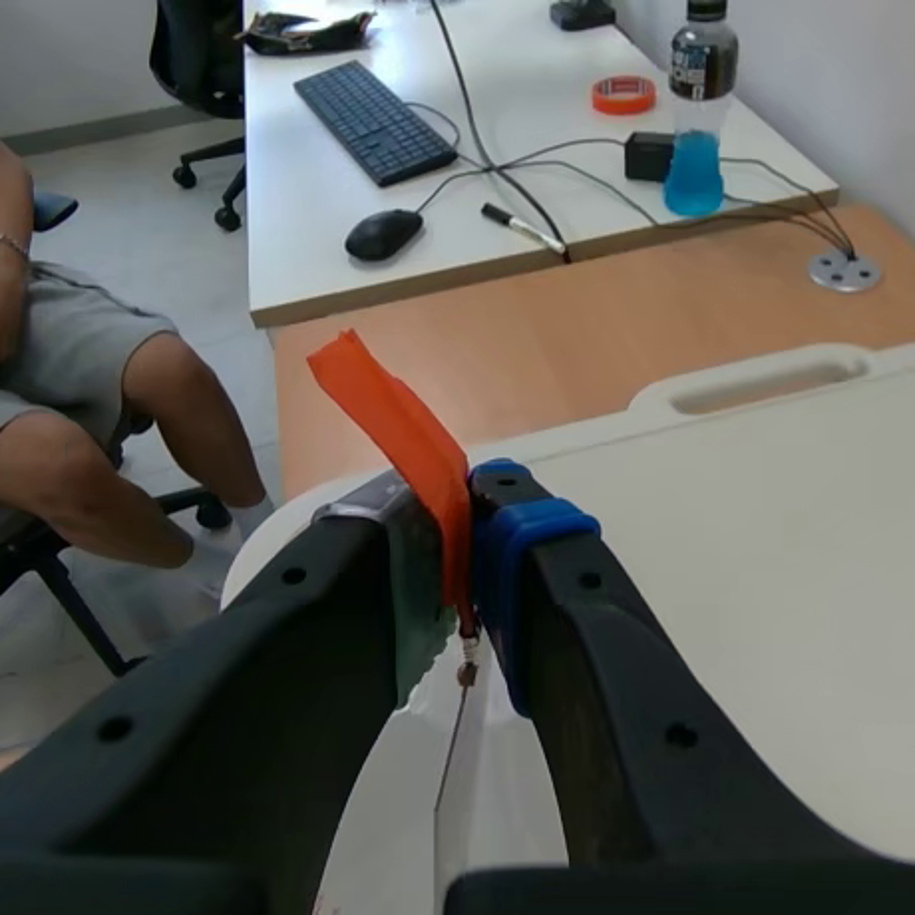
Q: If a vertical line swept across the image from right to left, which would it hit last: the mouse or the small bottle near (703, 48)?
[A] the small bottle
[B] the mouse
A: [B] the mouse
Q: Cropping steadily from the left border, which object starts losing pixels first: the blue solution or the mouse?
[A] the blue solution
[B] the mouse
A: [B] the mouse
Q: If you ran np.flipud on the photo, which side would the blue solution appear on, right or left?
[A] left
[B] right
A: [B] right
